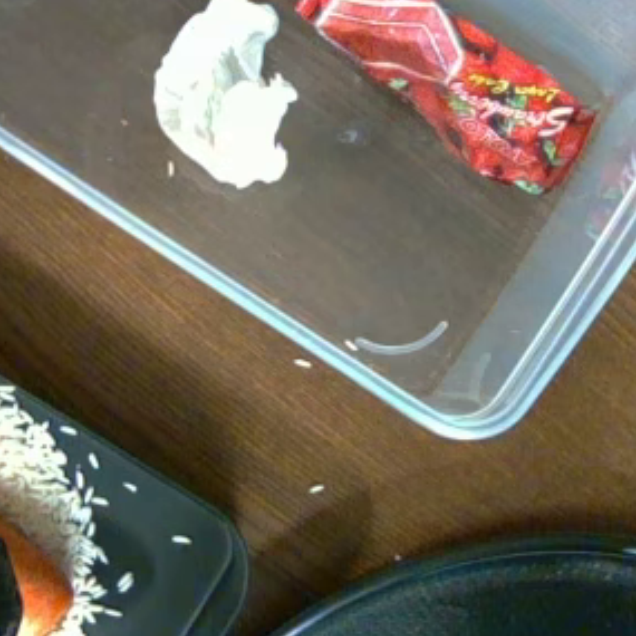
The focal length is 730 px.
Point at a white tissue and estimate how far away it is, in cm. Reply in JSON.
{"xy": [222, 106], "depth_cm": 27.1}
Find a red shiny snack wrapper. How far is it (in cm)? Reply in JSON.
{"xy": [509, 121], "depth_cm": 30.4}
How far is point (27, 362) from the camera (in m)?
0.283
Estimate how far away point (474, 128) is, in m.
0.302
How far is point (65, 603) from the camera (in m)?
0.252
